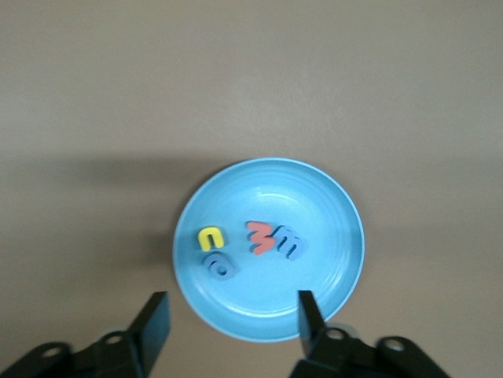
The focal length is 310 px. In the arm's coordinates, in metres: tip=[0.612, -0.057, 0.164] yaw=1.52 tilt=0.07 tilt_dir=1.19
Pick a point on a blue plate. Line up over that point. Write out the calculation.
Blue plate: at (241, 271)
Where the gripper would land: (230, 225)
Offset right in the picture ≈ 0.011 m
Offset up in the picture ≈ -0.053 m
Picture right, in the arm's axes = (cos(yaw), sin(yaw)) = (cos(1.52), sin(1.52)) = (0.051, 0.999)
Picture up, in the arm's axes = (-sin(yaw), cos(yaw)) = (-0.999, 0.051)
Move = offset right * picture right + offset up * picture up = 0.011 * (0.051, 0.999) + (-0.053) * (-0.999, 0.051) = (0.054, 0.008) m
Target = tip + move = (0.612, -0.057) + (0.054, 0.008) = (0.666, -0.049) m
Distance to move = sqrt(0.054^2 + 0.008^2) = 0.055 m
Lined up already (within 0.02 m)? 0.055 >= 0.02, so no
